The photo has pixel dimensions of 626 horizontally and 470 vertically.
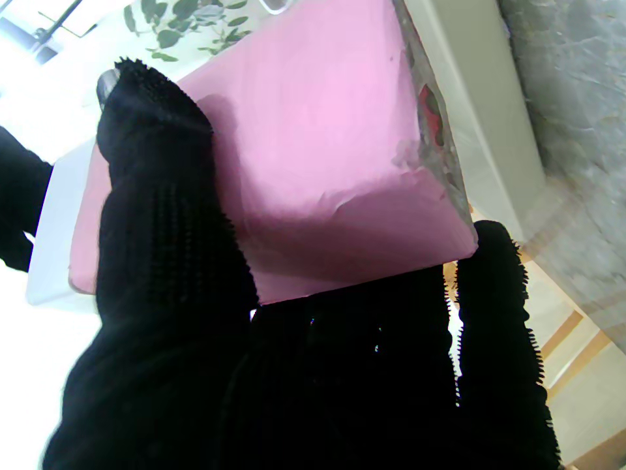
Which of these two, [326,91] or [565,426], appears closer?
[326,91]

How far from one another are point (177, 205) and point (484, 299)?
91 millimetres

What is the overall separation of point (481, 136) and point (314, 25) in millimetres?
135

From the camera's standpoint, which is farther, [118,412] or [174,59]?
[174,59]

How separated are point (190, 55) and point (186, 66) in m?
0.04

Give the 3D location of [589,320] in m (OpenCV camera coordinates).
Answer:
(0.304, 0.093, 0.368)

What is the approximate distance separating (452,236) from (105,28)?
129.2cm

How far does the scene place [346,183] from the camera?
0.07 meters

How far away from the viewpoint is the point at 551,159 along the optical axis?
0.23m

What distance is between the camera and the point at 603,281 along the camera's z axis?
27.9 centimetres

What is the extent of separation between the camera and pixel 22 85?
112.3cm

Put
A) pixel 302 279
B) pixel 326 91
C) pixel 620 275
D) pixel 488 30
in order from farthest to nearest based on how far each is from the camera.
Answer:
pixel 620 275 > pixel 488 30 > pixel 302 279 > pixel 326 91

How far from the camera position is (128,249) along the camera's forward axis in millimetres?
66

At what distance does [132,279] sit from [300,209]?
1.37 inches

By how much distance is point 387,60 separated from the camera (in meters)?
0.07

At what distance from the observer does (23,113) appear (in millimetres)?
1048

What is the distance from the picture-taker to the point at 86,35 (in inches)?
42.57

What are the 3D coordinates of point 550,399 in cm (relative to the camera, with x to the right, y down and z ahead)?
(24.2, 16.7, 34.2)

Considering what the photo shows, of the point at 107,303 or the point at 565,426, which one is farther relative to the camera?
the point at 565,426

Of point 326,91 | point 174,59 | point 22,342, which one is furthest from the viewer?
point 174,59

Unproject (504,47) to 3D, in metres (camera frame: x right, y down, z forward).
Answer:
(0.102, -0.100, 0.183)

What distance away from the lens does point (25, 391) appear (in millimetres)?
593

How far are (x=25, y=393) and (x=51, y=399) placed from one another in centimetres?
6.4
